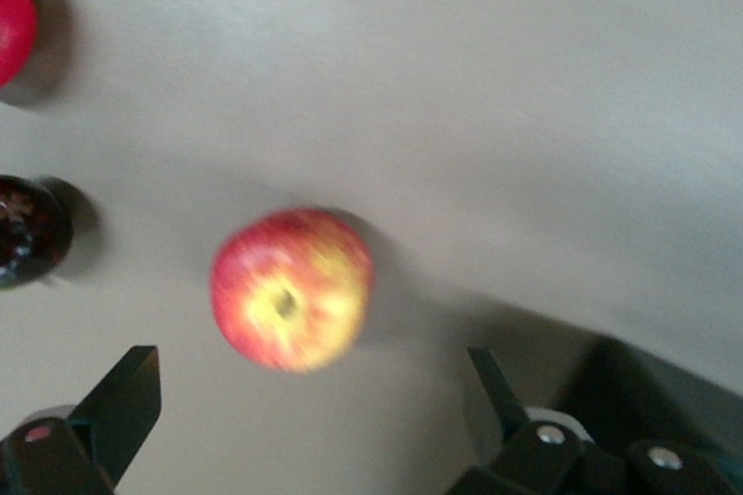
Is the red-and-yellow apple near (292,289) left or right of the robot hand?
Left.
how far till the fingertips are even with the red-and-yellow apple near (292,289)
2.1in.
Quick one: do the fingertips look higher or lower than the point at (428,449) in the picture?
Higher.
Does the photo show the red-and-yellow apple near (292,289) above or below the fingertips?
Above.
